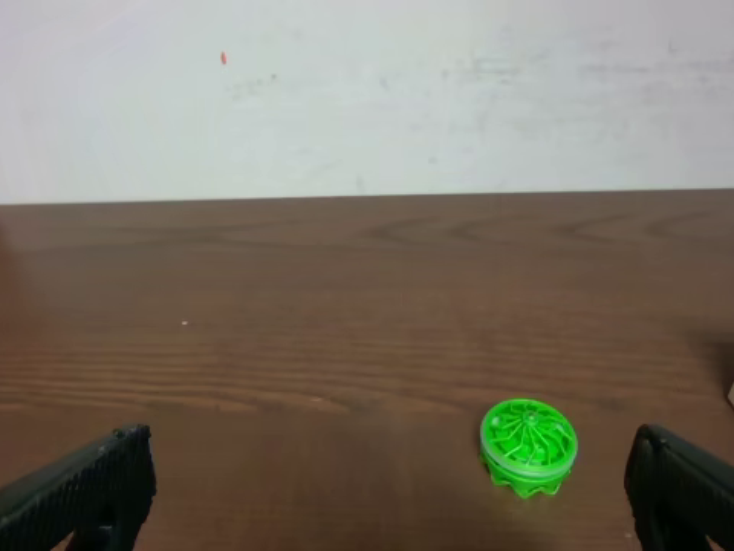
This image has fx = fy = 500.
Operator: From this vantage point, how far off is the white wall located at x=427, y=92? Roughly is fine. Write numbers in words.
Robot: fifty-four centimetres
Operator: From this vantage point, how far off is point x=441, y=501? Roughly is fine. Write numbers in words.
Robot: twenty-six centimetres
Operator: From this vantage point, how far off is point x=237, y=225? Roughly is fine. Write numbers in words.
Robot: fifty-seven centimetres
Operator: From this vantage point, how far off is point x=396, y=303? Roughly is fine. Write numbers in words.
Robot: forty-two centimetres
Operator: From this vantage point, how far off is point x=347, y=221? Roughly is fine. Write numbers in words.
Robot: fifty-six centimetres
Operator: From this vantage point, how far off is point x=433, y=400? Roughly is fine. Write numbers in words.
Robot: thirty-three centimetres
Operator: Estimate depth: point x=383, y=421. Roughly is fine. Write numbers in words.
Robot: thirty-one centimetres
